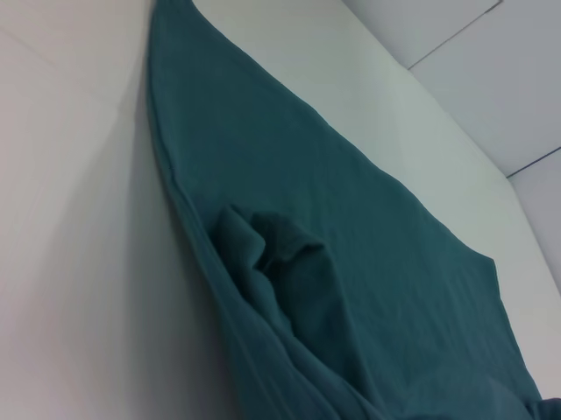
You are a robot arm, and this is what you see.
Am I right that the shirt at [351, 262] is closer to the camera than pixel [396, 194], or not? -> yes
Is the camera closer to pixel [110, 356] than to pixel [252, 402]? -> yes
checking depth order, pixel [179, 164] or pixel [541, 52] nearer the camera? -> pixel [179, 164]
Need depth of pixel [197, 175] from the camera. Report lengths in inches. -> 12.8 inches
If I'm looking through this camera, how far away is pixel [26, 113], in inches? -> 10.1 inches
